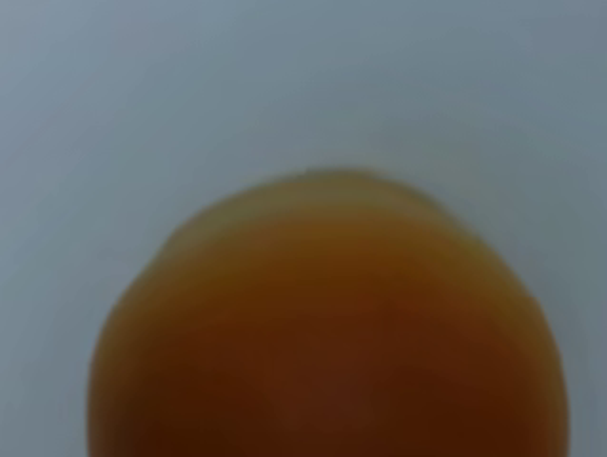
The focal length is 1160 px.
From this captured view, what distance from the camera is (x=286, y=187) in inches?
6.63

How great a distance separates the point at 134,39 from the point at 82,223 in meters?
0.03

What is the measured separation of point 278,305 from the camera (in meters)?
0.14

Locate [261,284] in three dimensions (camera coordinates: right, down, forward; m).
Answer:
(-0.005, 0.007, 0.137)

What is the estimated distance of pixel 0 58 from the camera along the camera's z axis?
16.9cm

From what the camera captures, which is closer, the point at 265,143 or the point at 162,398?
the point at 162,398

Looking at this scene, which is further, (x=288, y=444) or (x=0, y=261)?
(x=0, y=261)

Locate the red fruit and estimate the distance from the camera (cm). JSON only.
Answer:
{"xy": [330, 383], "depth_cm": 13.3}

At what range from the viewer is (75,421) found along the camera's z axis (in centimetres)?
19.4

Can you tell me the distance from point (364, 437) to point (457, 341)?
0.02 meters

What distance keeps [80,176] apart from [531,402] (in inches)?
2.96

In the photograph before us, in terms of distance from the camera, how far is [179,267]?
0.477 feet

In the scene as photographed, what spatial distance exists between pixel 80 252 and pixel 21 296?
0.039ft

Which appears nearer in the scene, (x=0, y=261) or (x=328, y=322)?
(x=328, y=322)

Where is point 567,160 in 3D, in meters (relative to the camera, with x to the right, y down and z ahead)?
(0.040, -0.010, 0.174)

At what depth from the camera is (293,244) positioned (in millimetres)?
140

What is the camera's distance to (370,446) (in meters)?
0.13

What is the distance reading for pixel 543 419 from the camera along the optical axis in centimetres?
15.2
